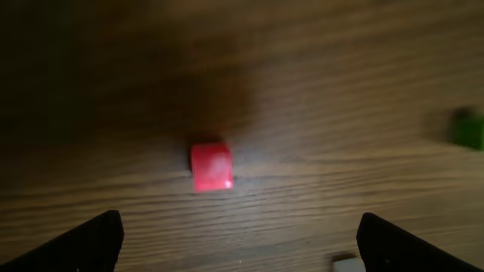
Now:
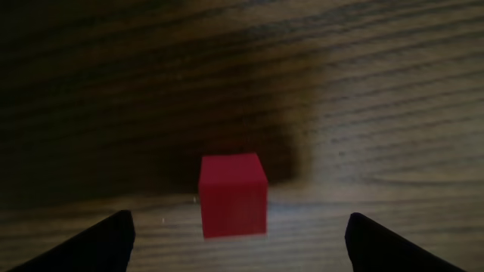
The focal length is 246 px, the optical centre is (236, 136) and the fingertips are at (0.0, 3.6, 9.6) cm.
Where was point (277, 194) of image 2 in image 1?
[241, 170]
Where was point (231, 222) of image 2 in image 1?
[211, 176]
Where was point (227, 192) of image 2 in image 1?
[208, 159]
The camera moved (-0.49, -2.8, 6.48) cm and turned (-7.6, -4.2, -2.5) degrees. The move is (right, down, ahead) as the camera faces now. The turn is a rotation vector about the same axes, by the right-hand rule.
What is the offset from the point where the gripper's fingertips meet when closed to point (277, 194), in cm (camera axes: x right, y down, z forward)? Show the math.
Match in image 1: (241, 170)
Lens distortion: small
Corrected for the turn = (241, 170) rotated by (7.6, 4.2, 2.5) degrees = (258, 138)
Shift in y = 138 − 194 = -56 px
Pixels from centre = 138 − 136 = 2 px
Depth = (focal length × move down − pixels from centre × move ahead) / shift = (246 × (-2.8) − 2 × 6.48) / (-56) = (-688.8 − 12.96) / (-56) = -701.76 / (-56) = 12.5 cm
Right of the camera = (x − centre x) × depth / focal length = (277 − 236) × 12.5 / 246 = 2.1 cm
Down from the camera = (y − centre y) × depth / focal length = (194 − 136) × 12.5 / 246 = 2.9 cm
Offset = (right, down, depth) − fingertips = (2.1, 2.9, 12.5) − (0.0, 3.6, 9.6) = (2.1, -0.7, 2.9) cm
Would the fingertips close on that exact spot? no
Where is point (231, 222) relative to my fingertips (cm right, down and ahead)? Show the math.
Match in image 1: (211, 176)
Lens distortion: small
Corrected for the turn = (211, 176) rotated by (7.6, 4.2, 2.5) degrees = (228, 142)
Shift in y = 142 − 222 = -80 px
Pixels from centre = 142 − 136 = 6 px
Depth = (focal length × move down − pixels from centre × move ahead) / shift = (246 × (-2.8) − 6 × 6.48) / (-80) = (-688.8 − 38.88) / (-80) = -727.68 / (-80) = 9.1 cm
Right of the camera = (x − centre x) × depth / focal length = (231 − 236) × 9.1 / 246 = -0.2 cm
Down from the camera = (y − centre y) × depth / focal length = (222 − 136) × 9.1 / 246 = 3.2 cm
Offset = (right, down, depth) − fingertips = (-0.2, 3.2, 9.1) − (0.0, 3.6, 9.6) = (-0.2, -0.4, -0.5) cm
Would the fingertips close on that exact spot? yes
